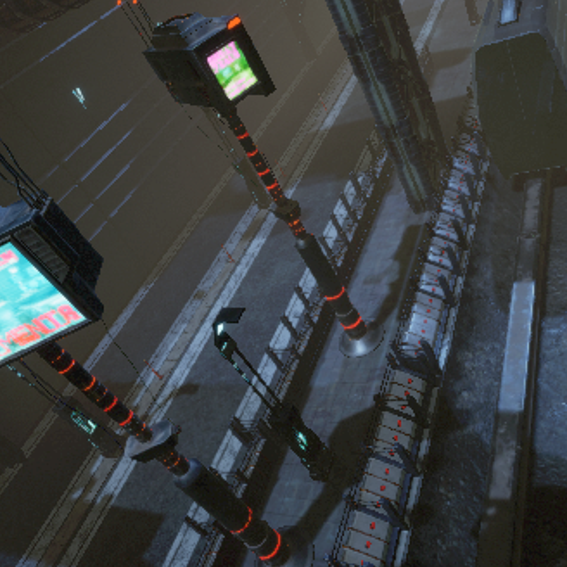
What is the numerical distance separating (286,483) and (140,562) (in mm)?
4090

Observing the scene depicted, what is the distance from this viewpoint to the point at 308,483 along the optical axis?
13.6m

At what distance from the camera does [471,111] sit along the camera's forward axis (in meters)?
21.3

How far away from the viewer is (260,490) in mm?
13892

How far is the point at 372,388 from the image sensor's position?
1469 centimetres

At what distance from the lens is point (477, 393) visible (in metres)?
13.9

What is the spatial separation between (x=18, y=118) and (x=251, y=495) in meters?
16.1

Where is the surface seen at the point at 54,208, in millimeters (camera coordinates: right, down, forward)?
(-2909, -991, 7546)

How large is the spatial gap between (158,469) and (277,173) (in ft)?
50.6

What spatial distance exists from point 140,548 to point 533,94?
663 inches

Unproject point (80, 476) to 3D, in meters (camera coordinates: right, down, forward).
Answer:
(-6.03, 5.82, 17.86)

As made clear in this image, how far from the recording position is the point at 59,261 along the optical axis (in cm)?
680

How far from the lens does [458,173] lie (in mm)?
18825

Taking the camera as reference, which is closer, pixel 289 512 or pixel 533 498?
pixel 533 498

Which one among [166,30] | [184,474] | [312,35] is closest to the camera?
[184,474]

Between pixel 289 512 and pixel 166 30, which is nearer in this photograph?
pixel 166 30

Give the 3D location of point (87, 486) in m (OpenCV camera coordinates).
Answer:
(-5.66, 5.96, 17.33)

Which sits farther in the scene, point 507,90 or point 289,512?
point 507,90

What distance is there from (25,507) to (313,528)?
33.1 feet

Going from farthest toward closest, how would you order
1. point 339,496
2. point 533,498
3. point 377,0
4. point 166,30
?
point 377,0, point 339,496, point 533,498, point 166,30

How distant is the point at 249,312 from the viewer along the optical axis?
1986 centimetres

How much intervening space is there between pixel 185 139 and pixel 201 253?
6.68 m

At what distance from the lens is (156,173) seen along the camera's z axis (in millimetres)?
26154
